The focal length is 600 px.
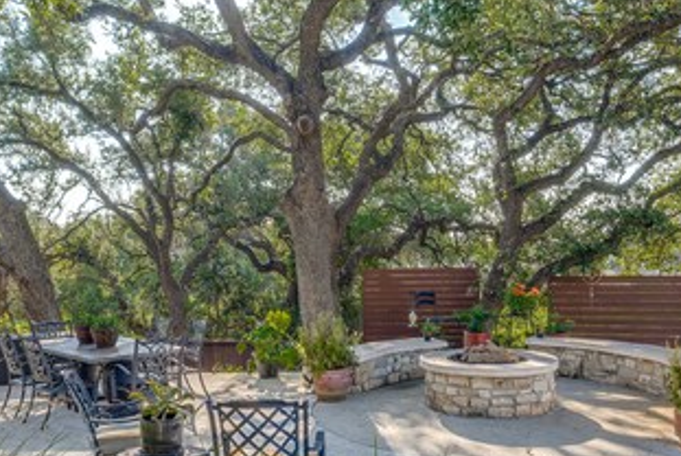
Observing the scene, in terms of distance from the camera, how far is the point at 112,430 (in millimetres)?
4459

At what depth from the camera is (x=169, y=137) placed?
40.0 feet

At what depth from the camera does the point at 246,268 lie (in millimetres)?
14298

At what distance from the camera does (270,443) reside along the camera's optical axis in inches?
128

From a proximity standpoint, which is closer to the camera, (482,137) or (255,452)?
(255,452)

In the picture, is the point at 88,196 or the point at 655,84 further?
the point at 88,196

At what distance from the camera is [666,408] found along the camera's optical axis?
601 centimetres

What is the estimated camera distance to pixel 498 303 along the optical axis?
10.2 m

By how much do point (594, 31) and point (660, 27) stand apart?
767mm

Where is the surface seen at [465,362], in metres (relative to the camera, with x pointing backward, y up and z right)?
(-6.37, -1.47, 1.36)

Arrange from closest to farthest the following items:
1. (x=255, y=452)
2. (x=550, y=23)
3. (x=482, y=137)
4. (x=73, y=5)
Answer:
1. (x=255, y=452)
2. (x=73, y=5)
3. (x=550, y=23)
4. (x=482, y=137)

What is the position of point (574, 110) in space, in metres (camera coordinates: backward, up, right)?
(-10.07, 1.97, 3.98)

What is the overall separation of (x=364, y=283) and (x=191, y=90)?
171 inches

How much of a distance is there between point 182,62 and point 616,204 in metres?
8.15

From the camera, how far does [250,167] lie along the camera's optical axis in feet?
41.6

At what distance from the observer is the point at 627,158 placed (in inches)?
418

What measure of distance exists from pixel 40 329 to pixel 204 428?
3.49m

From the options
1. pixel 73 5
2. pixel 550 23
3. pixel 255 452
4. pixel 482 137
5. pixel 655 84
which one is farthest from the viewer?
pixel 482 137

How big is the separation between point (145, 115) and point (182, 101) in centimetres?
72

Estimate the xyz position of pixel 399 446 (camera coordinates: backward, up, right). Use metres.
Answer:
(-5.11, -1.90, 0.52)

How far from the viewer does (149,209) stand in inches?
533

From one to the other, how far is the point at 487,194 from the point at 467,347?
644 cm
